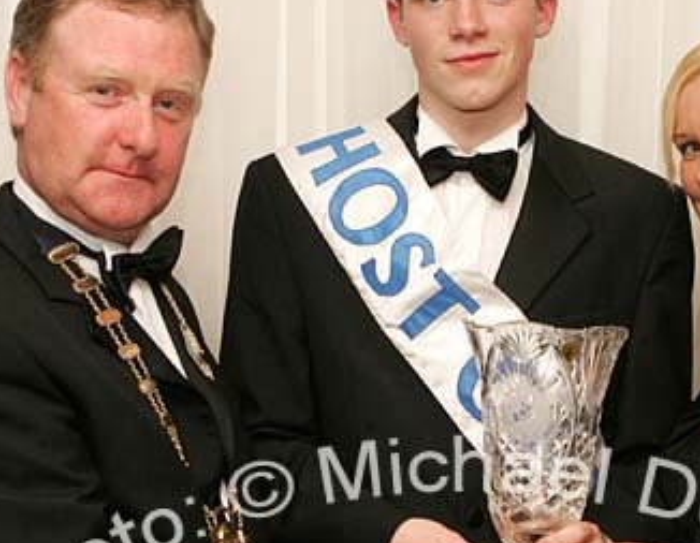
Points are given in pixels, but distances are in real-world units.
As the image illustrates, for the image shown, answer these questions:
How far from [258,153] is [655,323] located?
890mm

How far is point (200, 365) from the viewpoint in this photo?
5.70 feet

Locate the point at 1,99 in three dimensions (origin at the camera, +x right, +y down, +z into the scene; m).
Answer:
(-0.65, -0.32, 2.44)

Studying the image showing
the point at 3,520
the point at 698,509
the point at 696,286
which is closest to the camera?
the point at 3,520

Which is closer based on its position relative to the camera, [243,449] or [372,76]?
[243,449]

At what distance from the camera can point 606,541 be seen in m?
1.62

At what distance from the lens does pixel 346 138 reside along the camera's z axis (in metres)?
2.05

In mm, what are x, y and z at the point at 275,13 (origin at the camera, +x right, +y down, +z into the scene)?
(-135, -474, 2377)

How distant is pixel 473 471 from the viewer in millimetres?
1811

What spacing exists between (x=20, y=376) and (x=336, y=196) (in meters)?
0.67

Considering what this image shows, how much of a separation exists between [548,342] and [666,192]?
57cm

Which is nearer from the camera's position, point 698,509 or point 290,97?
point 698,509

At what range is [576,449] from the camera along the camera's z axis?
1.47 m

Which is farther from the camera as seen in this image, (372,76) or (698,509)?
(372,76)

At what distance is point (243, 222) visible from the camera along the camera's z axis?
195 cm

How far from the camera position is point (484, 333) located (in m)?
1.48

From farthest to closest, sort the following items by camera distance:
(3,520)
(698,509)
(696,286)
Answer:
(696,286), (698,509), (3,520)

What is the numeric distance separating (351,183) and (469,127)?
20 centimetres

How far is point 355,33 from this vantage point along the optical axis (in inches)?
93.5

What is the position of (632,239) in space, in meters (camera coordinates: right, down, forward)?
(0.42, -0.05, 1.86)

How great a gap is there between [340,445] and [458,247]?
0.35 metres

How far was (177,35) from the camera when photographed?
5.29 ft

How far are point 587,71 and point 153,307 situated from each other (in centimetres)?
102
